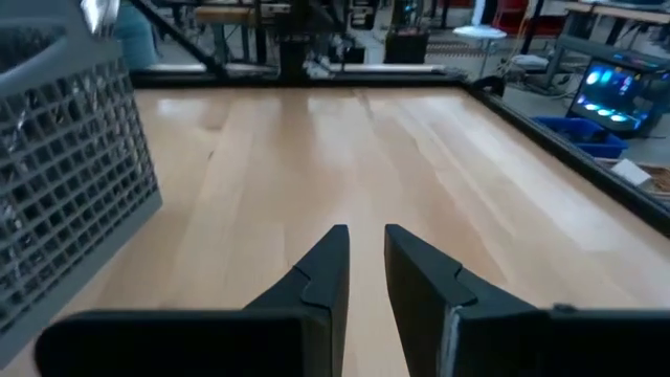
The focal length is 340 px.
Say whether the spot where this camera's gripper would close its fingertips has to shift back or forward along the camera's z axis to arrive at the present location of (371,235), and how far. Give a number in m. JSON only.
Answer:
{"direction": "forward", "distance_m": 0.218}

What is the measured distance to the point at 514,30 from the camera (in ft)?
14.844

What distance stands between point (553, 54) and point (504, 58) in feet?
2.405

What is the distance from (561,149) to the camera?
47.2 centimetres

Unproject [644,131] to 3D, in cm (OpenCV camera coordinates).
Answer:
(246.4, -43.5, 265.7)

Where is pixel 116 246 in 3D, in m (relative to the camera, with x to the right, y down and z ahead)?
(-0.193, 0.054, 0.300)

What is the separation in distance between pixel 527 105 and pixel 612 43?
104.3 centimetres

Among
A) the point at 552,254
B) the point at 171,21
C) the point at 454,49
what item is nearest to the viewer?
the point at 552,254

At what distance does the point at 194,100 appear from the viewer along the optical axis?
63.6cm

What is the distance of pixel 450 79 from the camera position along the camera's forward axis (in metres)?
0.748

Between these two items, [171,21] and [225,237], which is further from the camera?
[171,21]

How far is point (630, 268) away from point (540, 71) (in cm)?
433.9

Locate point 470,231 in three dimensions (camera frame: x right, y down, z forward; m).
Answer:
(0.137, 0.045, 0.336)

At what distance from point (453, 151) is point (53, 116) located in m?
0.447

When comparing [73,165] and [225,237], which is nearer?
[73,165]

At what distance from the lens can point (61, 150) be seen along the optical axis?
0.773 feet

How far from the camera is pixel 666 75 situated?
7.944ft

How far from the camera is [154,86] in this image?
2.273ft

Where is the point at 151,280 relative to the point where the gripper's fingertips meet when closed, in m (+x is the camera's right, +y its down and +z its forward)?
(-0.157, 0.057, 0.162)

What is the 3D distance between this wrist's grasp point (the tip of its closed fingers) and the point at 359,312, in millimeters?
163

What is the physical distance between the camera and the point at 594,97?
9.222 ft

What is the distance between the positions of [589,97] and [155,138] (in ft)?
11.319

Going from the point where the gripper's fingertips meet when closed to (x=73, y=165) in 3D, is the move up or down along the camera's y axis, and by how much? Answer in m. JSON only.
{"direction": "up", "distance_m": 0.034}

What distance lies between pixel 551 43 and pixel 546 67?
1.217 metres

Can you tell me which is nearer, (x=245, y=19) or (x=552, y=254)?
(x=552, y=254)

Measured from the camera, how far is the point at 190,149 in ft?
1.537

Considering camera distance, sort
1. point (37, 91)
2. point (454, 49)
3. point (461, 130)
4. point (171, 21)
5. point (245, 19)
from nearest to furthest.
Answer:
point (37, 91)
point (461, 130)
point (171, 21)
point (245, 19)
point (454, 49)
